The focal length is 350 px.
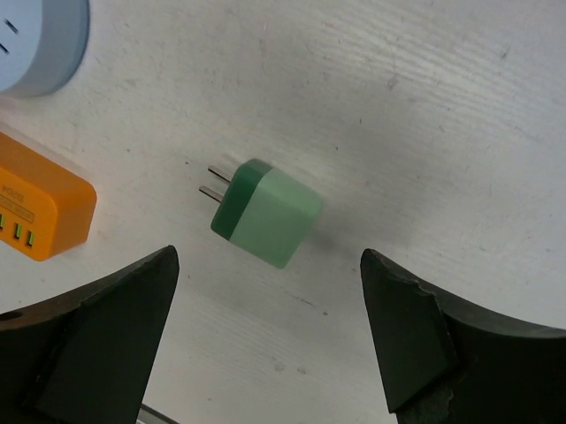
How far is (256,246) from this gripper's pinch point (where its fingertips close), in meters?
0.026

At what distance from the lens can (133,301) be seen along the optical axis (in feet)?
0.350

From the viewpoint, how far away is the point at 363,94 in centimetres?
16.6

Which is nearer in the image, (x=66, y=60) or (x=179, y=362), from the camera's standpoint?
(x=66, y=60)

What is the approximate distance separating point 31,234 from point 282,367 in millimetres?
179

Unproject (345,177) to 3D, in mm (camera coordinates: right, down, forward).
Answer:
(32, -21, 180)

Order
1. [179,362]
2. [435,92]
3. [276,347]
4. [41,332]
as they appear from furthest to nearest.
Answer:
1. [179,362]
2. [276,347]
3. [435,92]
4. [41,332]

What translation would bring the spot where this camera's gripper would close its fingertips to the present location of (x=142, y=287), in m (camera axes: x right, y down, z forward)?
(-0.040, 0.007, -0.036)

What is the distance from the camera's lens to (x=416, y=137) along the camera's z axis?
0.166m

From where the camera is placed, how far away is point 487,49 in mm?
148

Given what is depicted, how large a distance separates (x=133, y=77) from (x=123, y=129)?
0.031m

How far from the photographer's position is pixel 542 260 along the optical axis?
6.68 inches

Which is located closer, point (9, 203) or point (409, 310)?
point (409, 310)

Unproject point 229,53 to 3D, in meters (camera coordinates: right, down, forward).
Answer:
(-0.027, -0.083, 0.174)

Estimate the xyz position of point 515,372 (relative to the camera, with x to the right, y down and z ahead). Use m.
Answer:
(0.036, 0.024, 0.054)

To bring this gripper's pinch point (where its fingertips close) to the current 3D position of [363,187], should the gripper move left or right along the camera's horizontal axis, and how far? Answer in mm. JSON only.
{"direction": "right", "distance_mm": 48}

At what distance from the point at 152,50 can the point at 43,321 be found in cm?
15.9

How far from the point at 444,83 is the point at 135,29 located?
159mm

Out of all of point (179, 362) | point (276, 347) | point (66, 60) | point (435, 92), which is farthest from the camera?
point (179, 362)

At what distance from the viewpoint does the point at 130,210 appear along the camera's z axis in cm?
22.0

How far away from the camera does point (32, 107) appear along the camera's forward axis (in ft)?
0.701

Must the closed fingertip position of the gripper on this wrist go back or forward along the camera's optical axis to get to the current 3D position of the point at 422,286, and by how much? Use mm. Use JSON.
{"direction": "back", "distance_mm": 49}

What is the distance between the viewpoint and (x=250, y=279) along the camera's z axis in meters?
0.215

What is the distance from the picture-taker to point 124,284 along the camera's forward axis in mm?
101

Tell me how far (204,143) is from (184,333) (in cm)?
13.5

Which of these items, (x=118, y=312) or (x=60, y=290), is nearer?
(x=118, y=312)

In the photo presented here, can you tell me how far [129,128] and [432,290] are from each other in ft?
0.601
